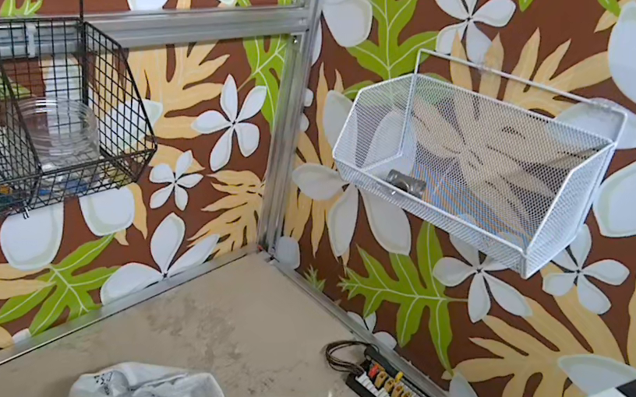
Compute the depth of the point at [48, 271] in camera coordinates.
Around 69.0 centimeters
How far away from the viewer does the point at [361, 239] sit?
Around 87.8 centimeters
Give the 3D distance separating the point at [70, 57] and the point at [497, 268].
Around 58.2 centimeters
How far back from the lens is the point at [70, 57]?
Around 58.1 centimeters
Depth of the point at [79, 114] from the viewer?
Around 57.2 centimeters
